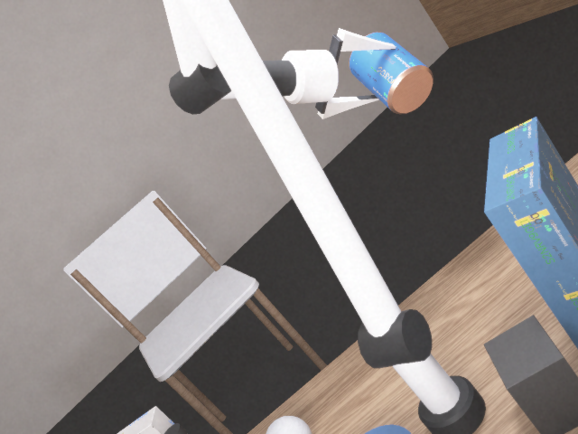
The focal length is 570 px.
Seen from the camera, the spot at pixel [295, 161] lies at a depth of 58.5 cm.
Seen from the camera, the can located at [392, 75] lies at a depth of 75.9 cm.
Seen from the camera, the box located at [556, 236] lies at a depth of 56.2 cm.
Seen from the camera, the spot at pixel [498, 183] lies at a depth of 59.4 cm.
